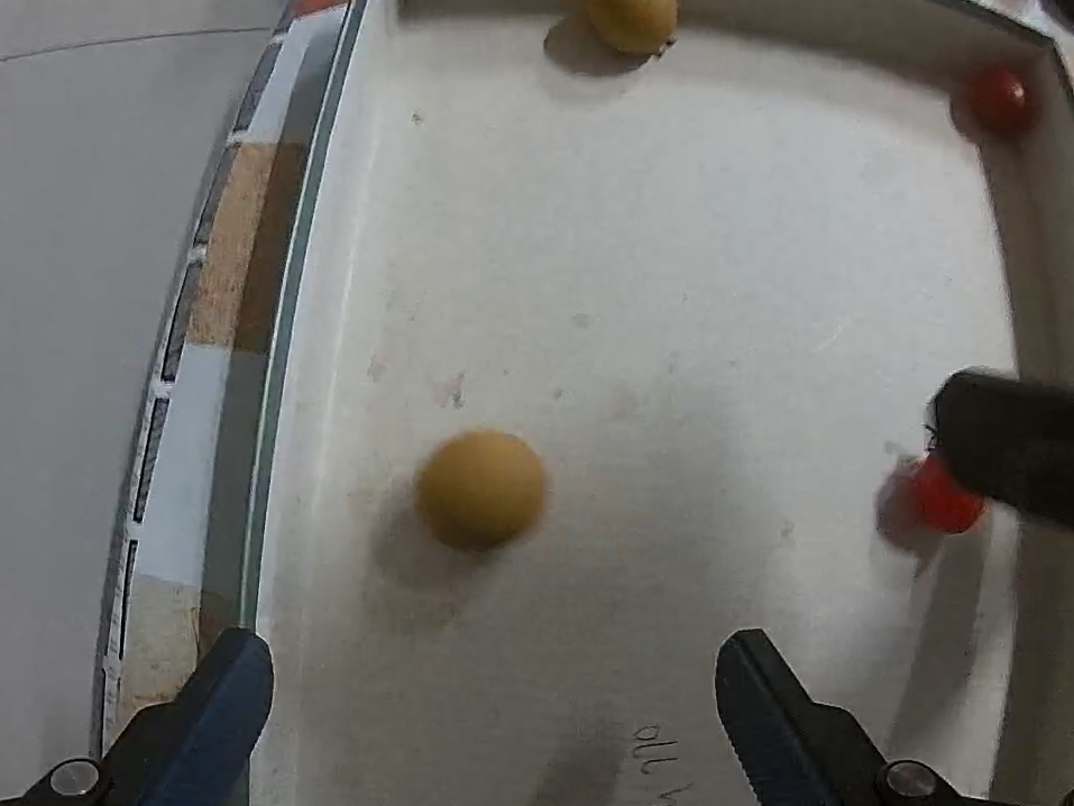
(1) Based on this photo, what's the distance between the red tomato at 949,509 and the white tray at 713,271 (cm)? Just the number.
Solution: 8.3
(2) In the real world, how wide is the round brown fruit at 483,488 (cm)? Just the number.
Solution: 2.7
